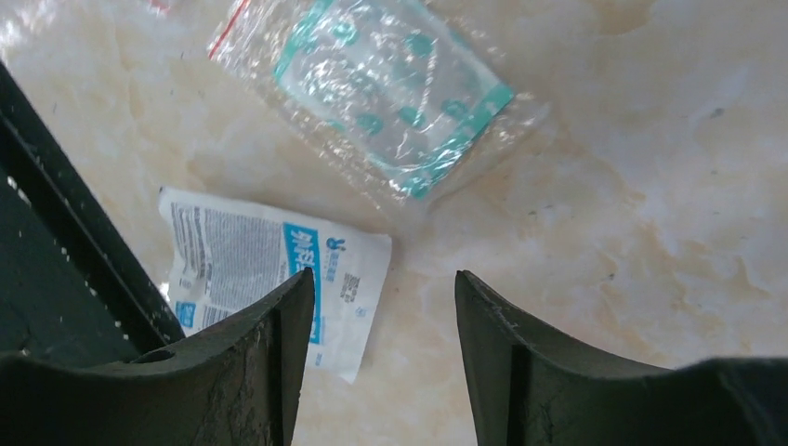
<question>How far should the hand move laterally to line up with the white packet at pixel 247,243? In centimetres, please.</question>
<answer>6.9cm to the left.</answer>
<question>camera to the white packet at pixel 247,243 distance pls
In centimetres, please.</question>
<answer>20.0cm.</answer>
